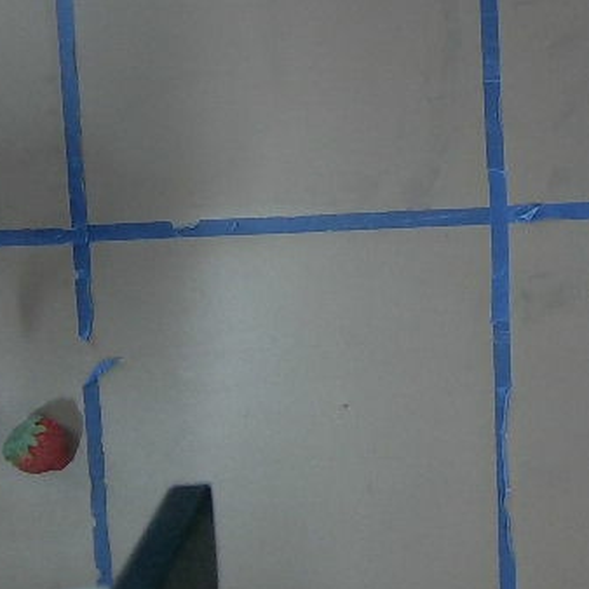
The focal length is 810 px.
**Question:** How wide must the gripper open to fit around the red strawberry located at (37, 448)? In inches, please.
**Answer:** It measures about 1.4 in.

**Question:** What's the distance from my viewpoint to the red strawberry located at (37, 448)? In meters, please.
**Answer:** Its depth is about 0.456 m.

